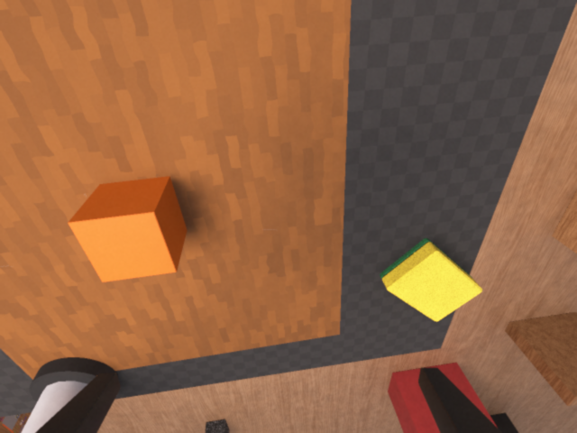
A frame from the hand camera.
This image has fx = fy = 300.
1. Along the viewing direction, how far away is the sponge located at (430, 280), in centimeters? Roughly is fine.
About 32 centimeters.
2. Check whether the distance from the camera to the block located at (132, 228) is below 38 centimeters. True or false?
true
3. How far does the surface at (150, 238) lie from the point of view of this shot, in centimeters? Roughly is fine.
Close to 21 centimeters.
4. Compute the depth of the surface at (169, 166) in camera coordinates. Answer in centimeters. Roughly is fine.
24 centimeters.
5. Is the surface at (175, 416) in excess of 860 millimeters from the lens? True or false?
true
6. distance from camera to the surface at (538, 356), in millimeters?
It's roughly 1587 millimeters from the lens.
